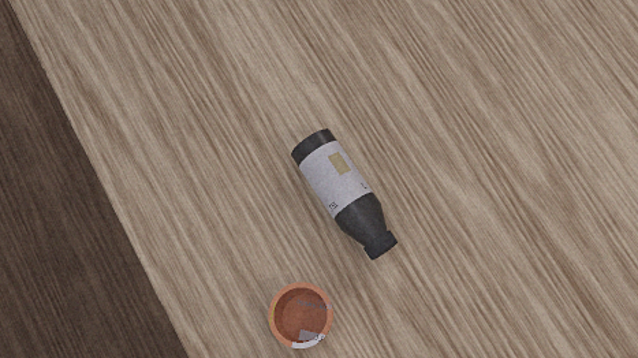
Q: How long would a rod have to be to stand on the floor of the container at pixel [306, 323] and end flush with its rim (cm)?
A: 4
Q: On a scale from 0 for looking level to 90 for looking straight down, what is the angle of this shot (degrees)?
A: 76
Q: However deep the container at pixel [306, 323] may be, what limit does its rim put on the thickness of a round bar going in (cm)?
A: 5
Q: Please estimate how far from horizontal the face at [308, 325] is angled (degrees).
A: 0
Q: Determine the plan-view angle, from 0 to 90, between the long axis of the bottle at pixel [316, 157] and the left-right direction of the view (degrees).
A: 57
